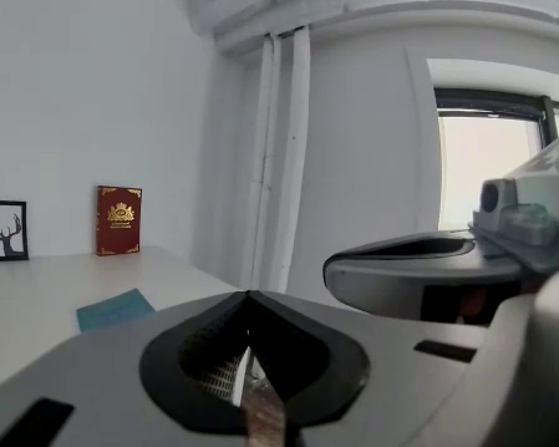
Operator: What's the distance from my viewpoint to the spot at pixel (194, 192), in centimetres?
Robot: 92.9
Operator: Could you check which is nearer to the camera, the spot at pixel (325, 181) or the spot at pixel (338, 280)?
Robot: spot at pixel (338, 280)
Operator: How far is the spot at pixel (219, 198) from me, looking through this camera, in centimetres?
Robot: 110.2
Operator: The spot at pixel (306, 275) and the spot at pixel (211, 279): which one is nearer to the camera?
Robot: spot at pixel (211, 279)
Operator: So how far is the spot at pixel (87, 133) from the spot at pixel (306, 275), in centimetres?
Robot: 119.0
Operator: How long would a straight line from the spot at pixel (219, 198) to the spot at pixel (338, 280) be, in centimetres?
Robot: 108.4
Operator: Estimate the camera's range to the spot at pixel (87, 133). Report lengths in centimetres.
Robot: 41.4
Operator: Judging from the image, how far is the spot at pixel (194, 192) from the spot at pixel (325, 181), in centimetres?
Robot: 68.9
